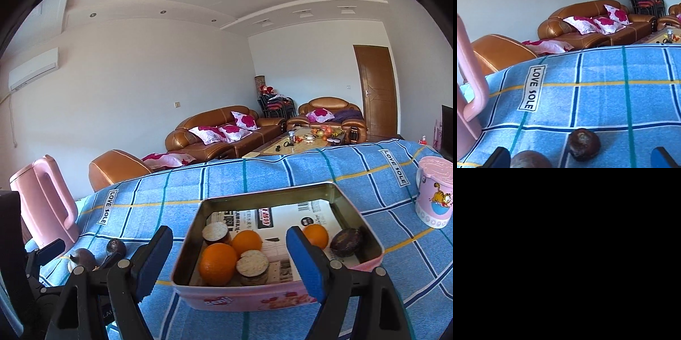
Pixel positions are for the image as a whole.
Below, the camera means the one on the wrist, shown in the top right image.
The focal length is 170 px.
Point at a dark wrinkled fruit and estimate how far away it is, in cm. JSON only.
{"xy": [584, 145], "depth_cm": 18.1}
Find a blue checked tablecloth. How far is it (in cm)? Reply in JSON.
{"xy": [612, 99], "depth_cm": 25.0}
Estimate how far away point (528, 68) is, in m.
0.313
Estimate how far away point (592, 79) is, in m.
0.273
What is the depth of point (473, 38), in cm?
169.0
